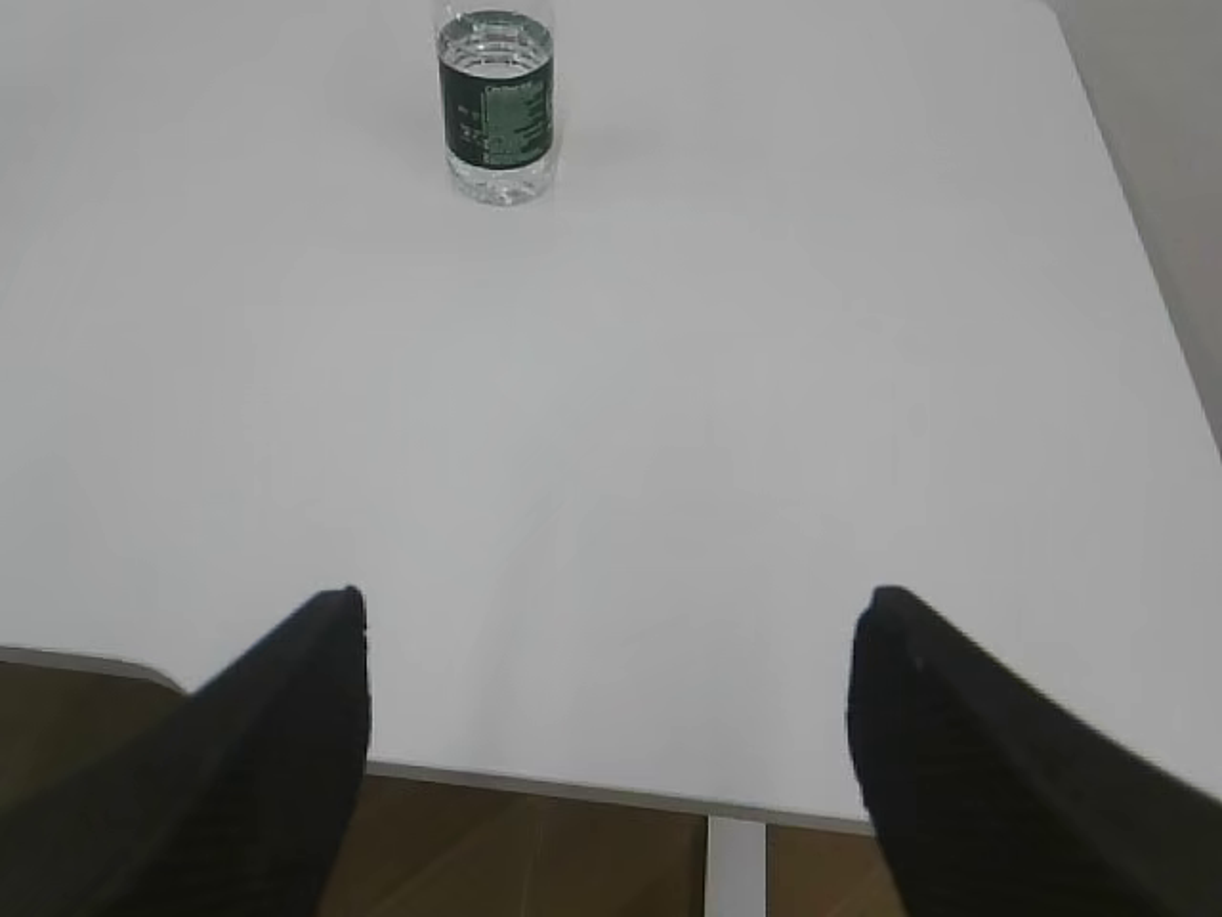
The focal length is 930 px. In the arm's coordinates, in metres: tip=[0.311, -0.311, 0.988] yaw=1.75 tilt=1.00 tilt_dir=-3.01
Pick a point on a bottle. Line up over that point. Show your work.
Bottle: pixel (493, 52)
Going straight down, the gripper lands at: (548, 870)
Error right in the picture ~ -0.034 m
Error up in the picture ~ 0.339 m
Picture right, in the arm's axes = (cos(yaw), sin(yaw)) = (cos(1.75), sin(1.75)) = (-0.178, 0.984)
Picture up, in the arm's axes = (-sin(yaw), cos(yaw)) = (-0.984, -0.178)
Move = error right * picture right + error up * picture up = -0.034 * (-0.178, 0.984) + 0.339 * (-0.984, -0.178) = (-0.328, -0.094) m
New position = tip + move = (0.311, -0.311) + (-0.328, -0.094) = (-0.017, -0.405) m
Distance to move = sqrt((-0.328)**2 + (-0.094)**2) = 0.341 m
Lined up to begin with (within 0.02 m)? 0.341 >= 0.02, so no
